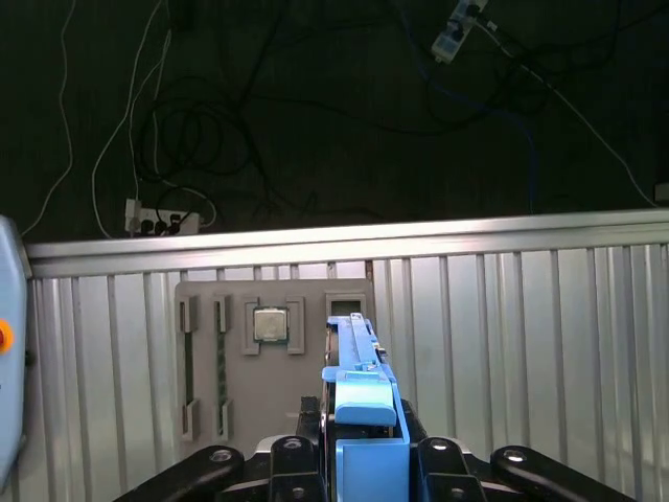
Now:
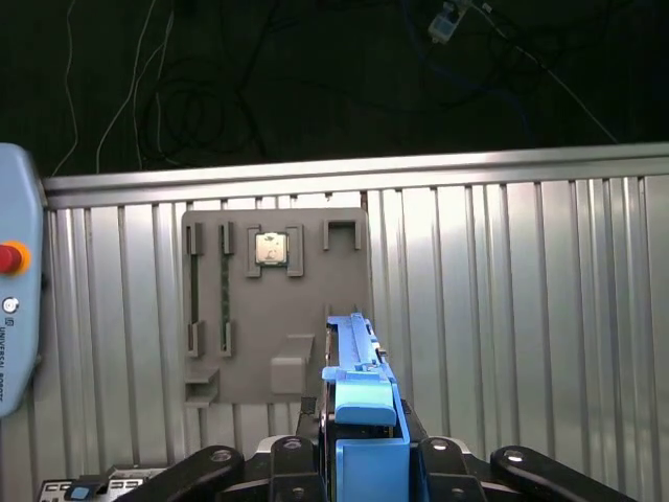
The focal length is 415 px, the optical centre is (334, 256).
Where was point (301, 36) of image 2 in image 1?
[301, 54]
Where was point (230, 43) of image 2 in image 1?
[228, 62]
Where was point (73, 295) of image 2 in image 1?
[60, 369]
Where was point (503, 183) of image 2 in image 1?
[517, 251]
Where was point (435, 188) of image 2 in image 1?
[445, 257]
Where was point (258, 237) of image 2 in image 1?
[257, 313]
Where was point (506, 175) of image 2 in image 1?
[519, 242]
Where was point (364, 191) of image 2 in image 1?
[369, 261]
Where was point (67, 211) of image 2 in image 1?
[53, 281]
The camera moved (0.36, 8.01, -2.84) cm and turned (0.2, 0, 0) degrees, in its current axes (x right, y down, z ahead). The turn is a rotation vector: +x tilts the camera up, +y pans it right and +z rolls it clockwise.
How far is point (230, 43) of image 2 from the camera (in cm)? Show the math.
Same point in image 1: (228, 62)
Lens distortion: small
Corrected for the turn = (228, 62) rotated by (-0.2, 0, 0) degrees = (228, 64)
Disparity in y = 64 - 43 = 21 px
Pixels from centre = 64 - 256 = -192 px
Depth = (focal length · move down - pixels from centre · move ahead) / disparity = (415 · 8.01 - (-192) · (-2.84)) / 21 = (3324.15 - 545.28) / 21 = 2778.87 / 21 = 132.3 cm
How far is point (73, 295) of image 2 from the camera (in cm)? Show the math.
Same point in image 1: (60, 369)
Lens distortion: small
Corrected for the turn = (60, 369) rotated by (-0.2, 0, 0) degrees = (60, 371)
Disparity in y = 371 - 295 = 76 px
Pixels from centre = 371 - 256 = 115 px
Depth = (focal length · move down - pixels from centre · move ahead) / disparity = (415 · 8.01 - 115 · (-2.84)) / 76 = (3324.15 - (-326.6)) / 76 = 3650.75 / 76 = 48.0 cm
